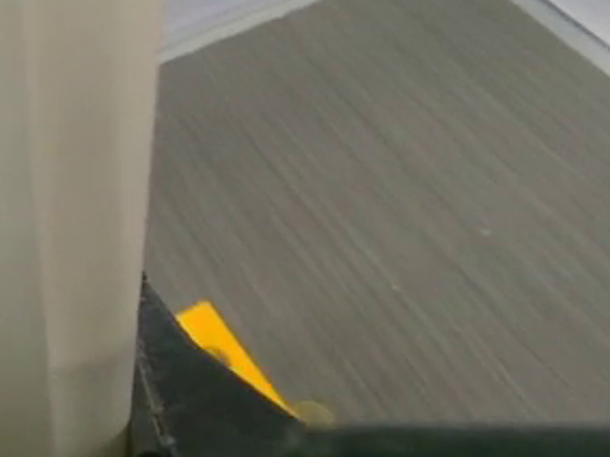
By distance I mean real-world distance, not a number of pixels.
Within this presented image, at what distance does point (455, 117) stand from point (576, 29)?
0.13 metres

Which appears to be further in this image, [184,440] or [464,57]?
[464,57]

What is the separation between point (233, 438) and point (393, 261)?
1.790 feet

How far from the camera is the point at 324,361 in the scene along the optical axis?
1.902ft

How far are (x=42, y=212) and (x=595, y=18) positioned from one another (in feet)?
2.48

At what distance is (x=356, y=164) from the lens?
0.68 m

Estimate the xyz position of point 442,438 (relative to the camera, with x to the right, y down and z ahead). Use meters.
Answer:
(0.005, 0.008, 0.038)

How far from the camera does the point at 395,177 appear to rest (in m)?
0.67

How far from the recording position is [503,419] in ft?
1.82

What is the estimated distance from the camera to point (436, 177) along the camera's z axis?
669mm

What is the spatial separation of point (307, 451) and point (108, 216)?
2.9 centimetres

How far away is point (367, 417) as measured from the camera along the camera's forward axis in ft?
1.82

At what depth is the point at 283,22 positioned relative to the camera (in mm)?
787

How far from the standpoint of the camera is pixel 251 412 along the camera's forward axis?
89mm

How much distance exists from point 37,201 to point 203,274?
566 mm

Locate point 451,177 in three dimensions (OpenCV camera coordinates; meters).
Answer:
(0.094, -0.035, 0.669)

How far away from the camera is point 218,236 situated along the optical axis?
64.3cm

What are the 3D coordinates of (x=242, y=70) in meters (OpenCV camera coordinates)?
(-0.051, -0.127, 0.752)

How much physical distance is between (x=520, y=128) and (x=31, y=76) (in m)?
0.66
